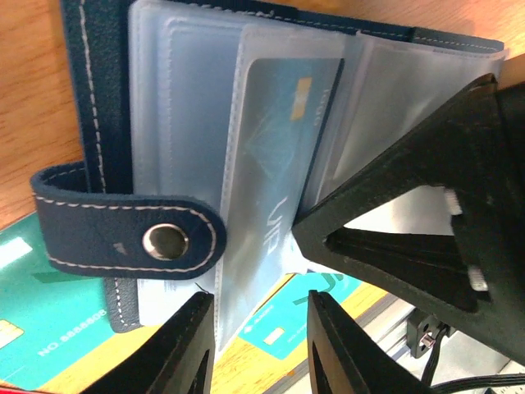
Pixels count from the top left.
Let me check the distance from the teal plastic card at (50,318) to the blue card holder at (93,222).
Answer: Roughly 5.4 centimeters.
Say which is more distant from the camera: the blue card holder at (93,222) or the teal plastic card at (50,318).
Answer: The teal plastic card.
